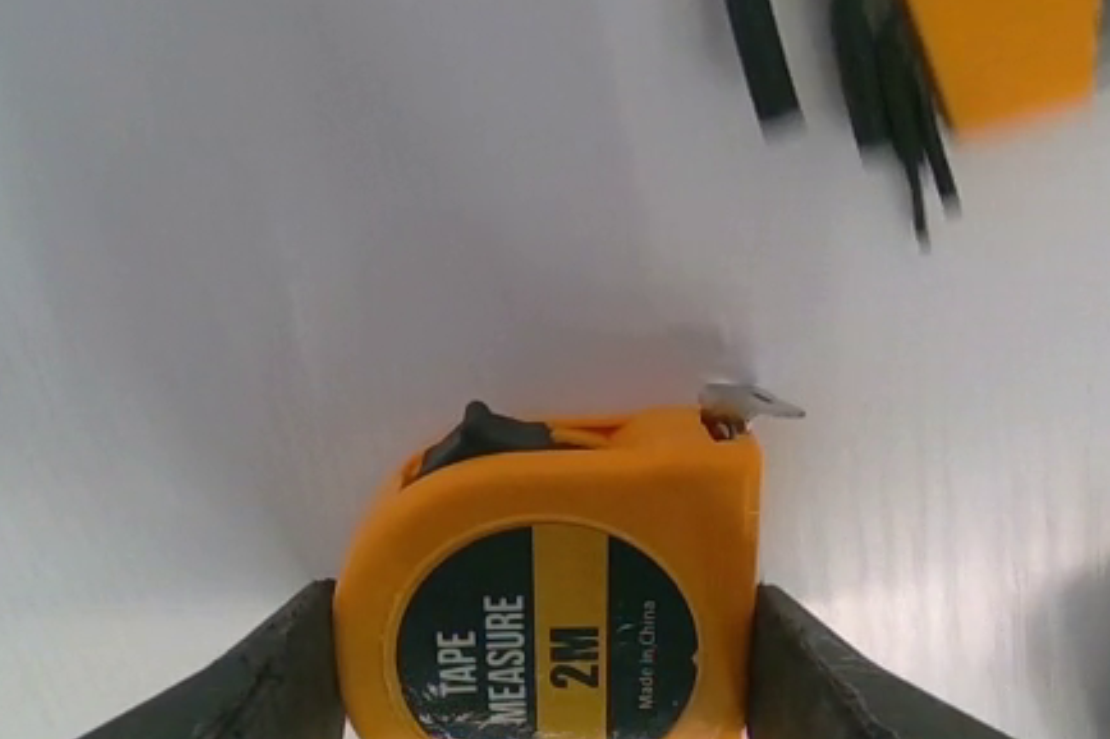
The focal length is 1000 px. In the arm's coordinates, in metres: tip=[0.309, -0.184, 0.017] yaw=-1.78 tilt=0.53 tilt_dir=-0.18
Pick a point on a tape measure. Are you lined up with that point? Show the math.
Tape measure: at (551, 653)
Going straight down, the gripper lands at: (547, 611)
Offset right in the image ≈ 0.002 m
Offset up in the image ≈ 0.002 m
Image right, in the arm's axes = (cos(yaw), sin(yaw)) = (cos(-1.78), sin(-1.78)) = (-0.208, -0.978)
Image up, in the arm's axes = (-sin(yaw), cos(yaw)) = (0.978, -0.208)
Move = offset right × image right + offset up × image up = 0.002 × (-0.208, -0.978) + 0.002 × (0.978, -0.208) = (0.002, -0.002) m
Goal = tip + move = (0.309, -0.184) + (0.002, -0.002) = (0.311, -0.186) m
Length of the move = √(0.002² + (-0.002)²) = 0.003 m
Lined up (within 0.02 m)? 0.003 < 0.02, so yes
